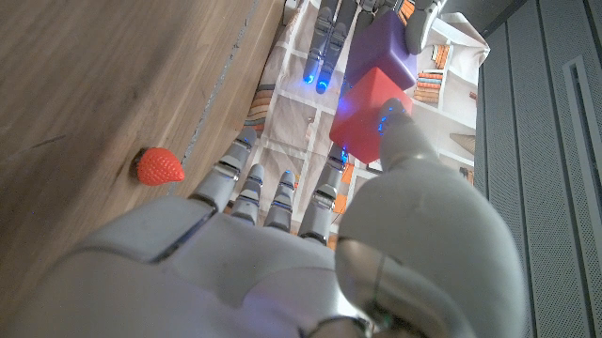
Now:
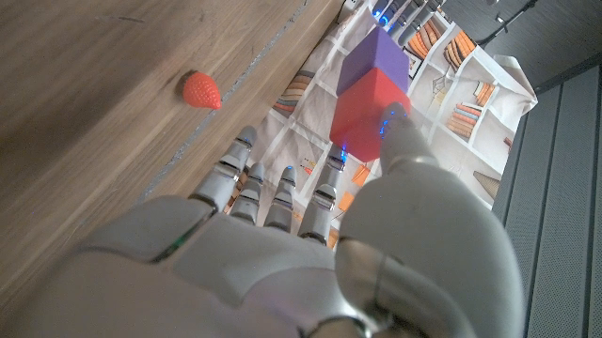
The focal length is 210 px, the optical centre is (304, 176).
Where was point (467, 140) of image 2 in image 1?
[436, 106]
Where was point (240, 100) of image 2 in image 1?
[205, 145]
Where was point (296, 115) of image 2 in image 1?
[268, 133]
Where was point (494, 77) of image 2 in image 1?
[446, 37]
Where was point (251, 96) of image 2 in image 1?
[216, 134]
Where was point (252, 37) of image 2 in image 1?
[199, 82]
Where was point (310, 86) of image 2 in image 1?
[274, 99]
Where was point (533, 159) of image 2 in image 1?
[497, 99]
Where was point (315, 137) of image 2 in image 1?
[292, 149]
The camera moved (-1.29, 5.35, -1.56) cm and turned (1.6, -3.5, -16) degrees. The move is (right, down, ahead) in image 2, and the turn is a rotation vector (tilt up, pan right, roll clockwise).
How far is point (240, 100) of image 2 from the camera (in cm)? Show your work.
Same point in image 1: (205, 145)
Lens distortion: small, but non-square pixels can throw off triangulation
Depth ≈ 43.5 cm
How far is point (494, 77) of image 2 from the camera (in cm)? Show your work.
Same point in image 1: (446, 37)
Lens distortion: small, but non-square pixels can throw off triangulation
Depth ≈ 84.4 cm
